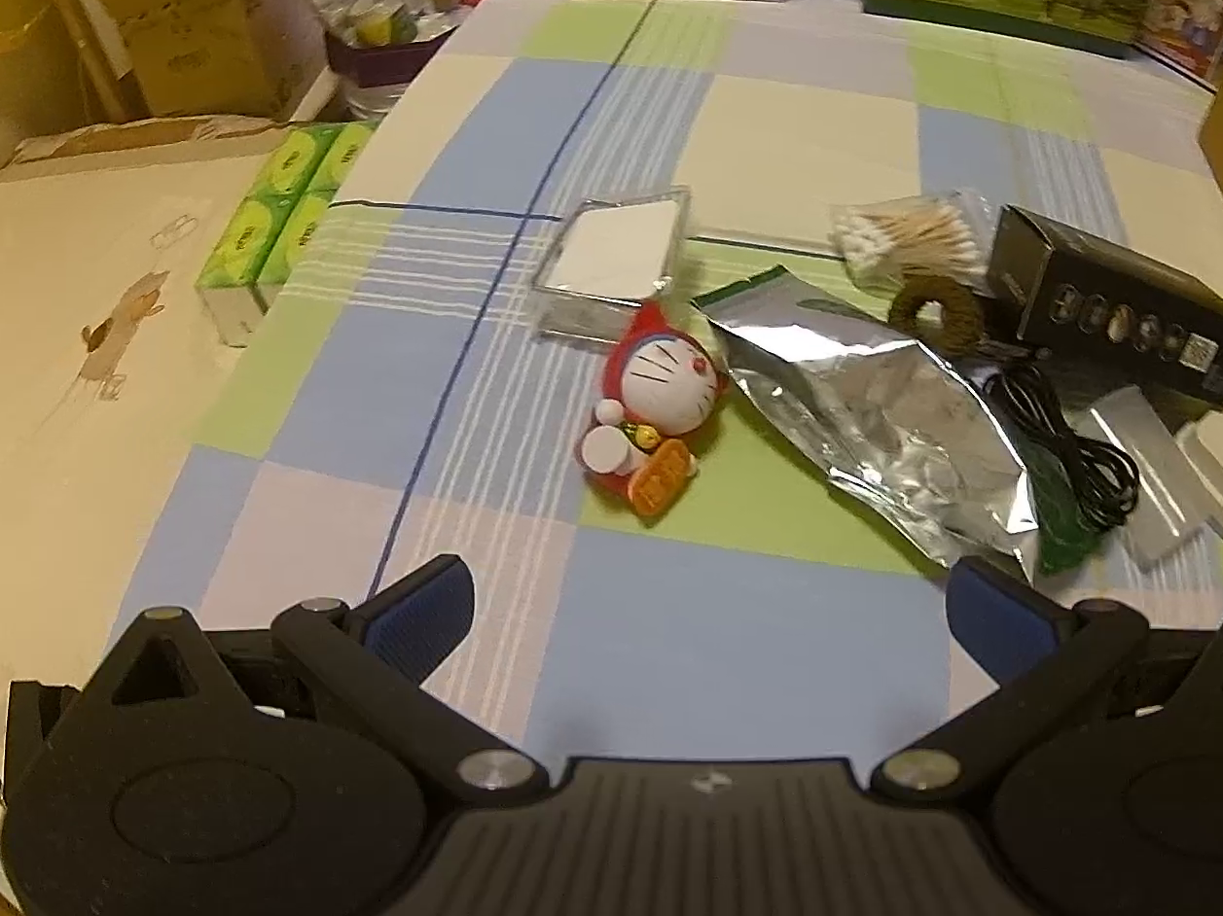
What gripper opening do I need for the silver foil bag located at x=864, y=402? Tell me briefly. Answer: Close to 65 millimeters.
